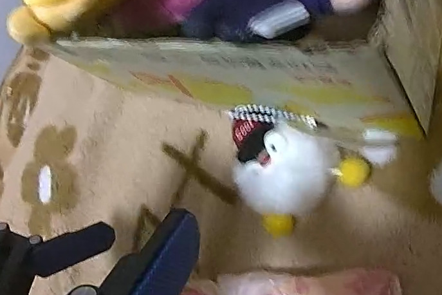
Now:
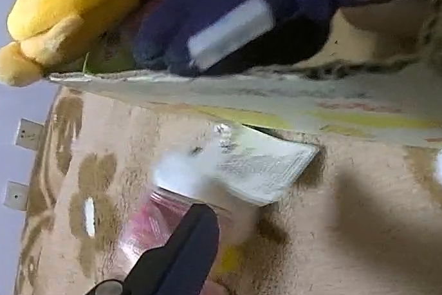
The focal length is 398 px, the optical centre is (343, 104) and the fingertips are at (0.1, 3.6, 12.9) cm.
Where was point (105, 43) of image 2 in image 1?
[97, 21]
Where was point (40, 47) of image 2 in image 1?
[55, 14]
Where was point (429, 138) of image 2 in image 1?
[362, 116]
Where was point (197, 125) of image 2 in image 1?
[159, 103]
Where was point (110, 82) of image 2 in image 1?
[133, 49]
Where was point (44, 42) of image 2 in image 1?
[61, 10]
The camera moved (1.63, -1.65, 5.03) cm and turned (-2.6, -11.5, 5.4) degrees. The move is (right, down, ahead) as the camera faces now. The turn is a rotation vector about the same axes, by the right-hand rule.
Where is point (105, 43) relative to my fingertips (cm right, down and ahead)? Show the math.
Match in image 1: (97, 21)
Lens distortion: too large to triangulate
Estimated depth ≈ 18.3 cm
Right of the camera ≈ -12.7 cm
Down from the camera ≈ -3.3 cm
Offset = (right, down, depth) - fingertips = (-12.7, -3.3, 18.3) - (0.1, 3.6, 12.9) = (-12.8, -6.9, 5.4) cm
Would the fingertips close on that exact spot? no
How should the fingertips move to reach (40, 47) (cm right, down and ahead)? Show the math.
Match in image 1: (55, 14)
Lens distortion: large, but it has little effect on this depth
Without the rotation = (55, 14) rotated by (2.6, 11.5, -5.4) degrees = (154, 27)
Parallax in x = 154 - 40 = 114 px
Pixels from centre = 154 - 343 = -189 px
Depth = (focal length · move right - pixels from centre · move ahead) / parallax = (398 · 1.63 - (-189) · 5.03) / 114 = (648.74 - (-950.67)) / 114 = 1599.41 / 114 = 14.0 cm
Right of the camera ≈ -13.7 cm
Down from the camera ≈ -2.6 cm
Offset = (right, down, depth) - fingertips = (-13.7, -2.6, 14.0) - (0.1, 3.6, 12.9) = (-13.8, -6.2, 1.1) cm
Would the fingertips close on that exact spot? no
